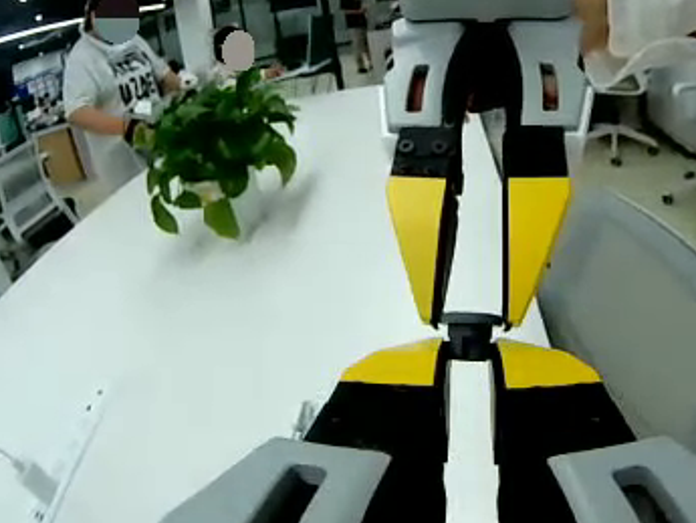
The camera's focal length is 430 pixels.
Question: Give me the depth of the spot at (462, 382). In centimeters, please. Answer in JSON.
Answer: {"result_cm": 43.7}

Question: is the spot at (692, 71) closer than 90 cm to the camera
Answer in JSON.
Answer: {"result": false}

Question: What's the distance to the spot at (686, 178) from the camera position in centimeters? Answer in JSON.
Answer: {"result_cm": 169.2}

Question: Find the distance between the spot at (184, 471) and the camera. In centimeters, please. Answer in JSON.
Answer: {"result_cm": 41.4}

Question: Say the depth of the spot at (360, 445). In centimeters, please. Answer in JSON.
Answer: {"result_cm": 7.4}

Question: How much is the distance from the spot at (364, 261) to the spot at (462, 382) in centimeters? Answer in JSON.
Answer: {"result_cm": 28.7}

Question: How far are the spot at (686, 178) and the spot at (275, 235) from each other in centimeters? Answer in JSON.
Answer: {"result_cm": 211.1}

